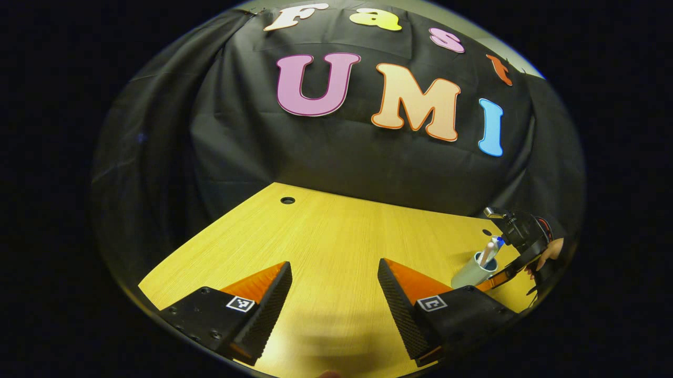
Can you tell if pixel (x=193, y=189) is more than 50 cm away from the camera? Write 1 for yes and 0 for no.
Answer: 1
If I'm looking through this camera, how far away is the black cloth wall at (x=326, y=158)? Answer in a sentence.
Answer: The estimated depth of the black cloth wall at (x=326, y=158) from the camera is 66.0 cm.
depth of pixel (x=240, y=147)
Answer in a sentence.
Answer: Pixel (x=240, y=147) sits 66.4 cm from the camera.
Guess how far the desktop at (x=326, y=235) is from the lens. Answer in a sentence.
Answer: From the lens, the desktop at (x=326, y=235) is about 47.0 cm away.
At what distance from the camera does pixel (x=309, y=226) appear? Answer in a sentence.
Answer: In this image, the depth of pixel (x=309, y=226) is roughly 49.9 cm.
Say the depth of pixel (x=303, y=78). Answer in a sentence.
Answer: The distance from the camera to pixel (x=303, y=78) comes out to 49.3 cm.
How far away from the viewer does pixel (x=317, y=187) sit? Answer in a sentence.
Answer: Measured from the camera, pixel (x=317, y=187) is 73.4 cm away.
